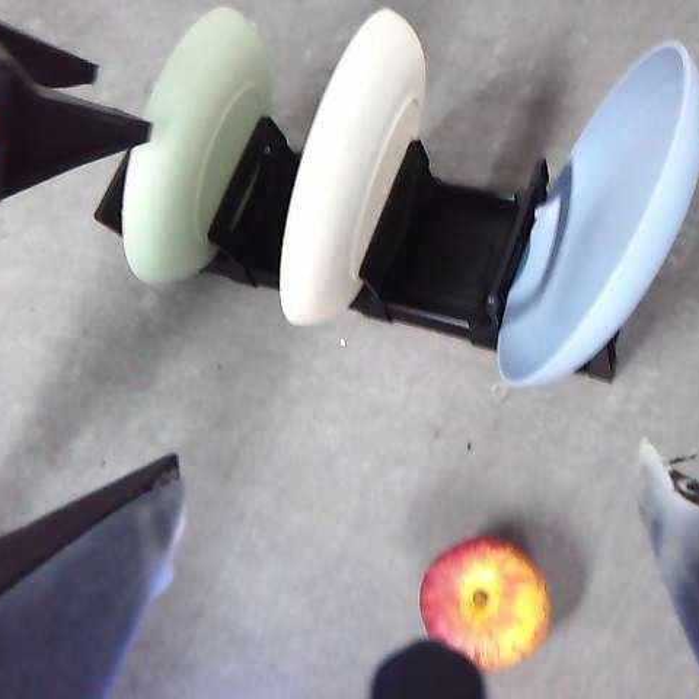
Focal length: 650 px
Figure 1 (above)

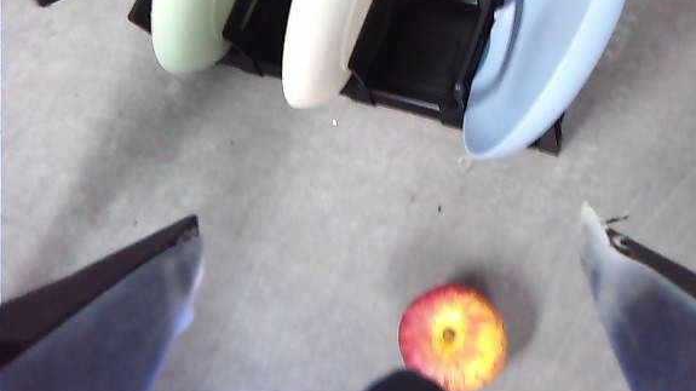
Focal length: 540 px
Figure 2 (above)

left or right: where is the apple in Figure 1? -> Right
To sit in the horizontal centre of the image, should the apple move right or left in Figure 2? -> Left
